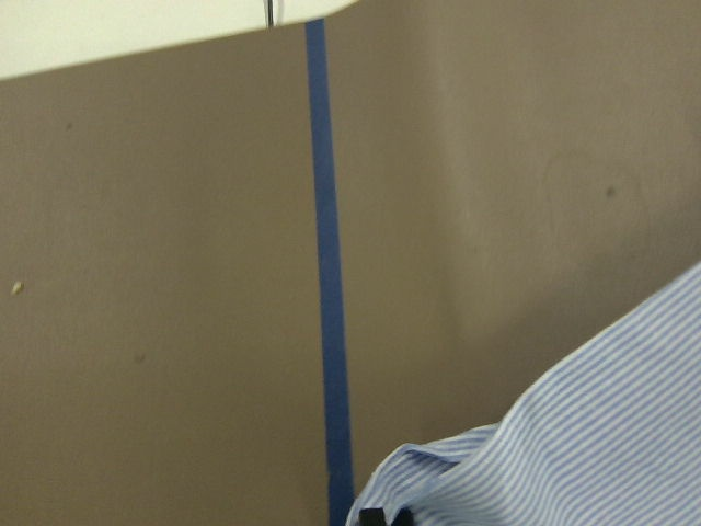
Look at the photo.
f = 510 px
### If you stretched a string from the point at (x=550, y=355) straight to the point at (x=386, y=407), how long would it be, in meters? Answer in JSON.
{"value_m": 0.066}

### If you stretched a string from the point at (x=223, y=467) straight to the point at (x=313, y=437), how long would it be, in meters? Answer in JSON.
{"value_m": 0.038}

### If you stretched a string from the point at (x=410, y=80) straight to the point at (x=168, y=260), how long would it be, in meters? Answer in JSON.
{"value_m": 0.139}

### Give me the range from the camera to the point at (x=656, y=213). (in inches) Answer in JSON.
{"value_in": 8.1}

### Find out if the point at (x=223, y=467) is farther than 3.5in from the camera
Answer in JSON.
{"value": true}

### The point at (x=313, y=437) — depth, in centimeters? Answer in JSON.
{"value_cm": 19.9}

